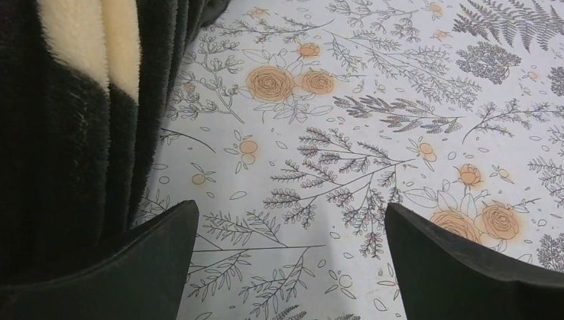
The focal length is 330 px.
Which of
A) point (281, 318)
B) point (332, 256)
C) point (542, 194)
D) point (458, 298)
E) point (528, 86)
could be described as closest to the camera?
point (458, 298)

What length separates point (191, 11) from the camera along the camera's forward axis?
23.7cm

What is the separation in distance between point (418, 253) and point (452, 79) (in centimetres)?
24.7

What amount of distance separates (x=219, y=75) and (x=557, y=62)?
34.6 centimetres

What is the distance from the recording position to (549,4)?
0.39m

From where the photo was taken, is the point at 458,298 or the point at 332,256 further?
the point at 332,256

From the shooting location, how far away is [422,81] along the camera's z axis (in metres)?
0.29

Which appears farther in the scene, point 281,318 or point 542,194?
point 542,194

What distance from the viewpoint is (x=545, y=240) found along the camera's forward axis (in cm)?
22.1

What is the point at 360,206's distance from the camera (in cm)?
22.3

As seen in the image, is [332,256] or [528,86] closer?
[332,256]

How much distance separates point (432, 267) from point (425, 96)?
0.22 m

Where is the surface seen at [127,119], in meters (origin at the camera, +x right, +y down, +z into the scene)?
(-0.068, -0.018, 0.148)

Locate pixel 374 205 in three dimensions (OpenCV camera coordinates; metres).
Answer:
(0.065, 0.032, 0.224)

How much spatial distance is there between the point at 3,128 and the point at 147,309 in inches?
2.61

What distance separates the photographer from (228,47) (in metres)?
0.29

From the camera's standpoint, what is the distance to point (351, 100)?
274 millimetres

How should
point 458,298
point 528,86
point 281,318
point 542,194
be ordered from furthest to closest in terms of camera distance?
point 528,86, point 542,194, point 281,318, point 458,298

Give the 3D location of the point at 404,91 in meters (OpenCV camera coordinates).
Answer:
(0.108, -0.060, 0.285)

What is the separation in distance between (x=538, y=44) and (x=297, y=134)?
0.30 meters

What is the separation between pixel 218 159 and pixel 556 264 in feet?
0.80

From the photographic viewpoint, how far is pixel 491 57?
322mm

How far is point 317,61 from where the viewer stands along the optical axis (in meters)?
0.29
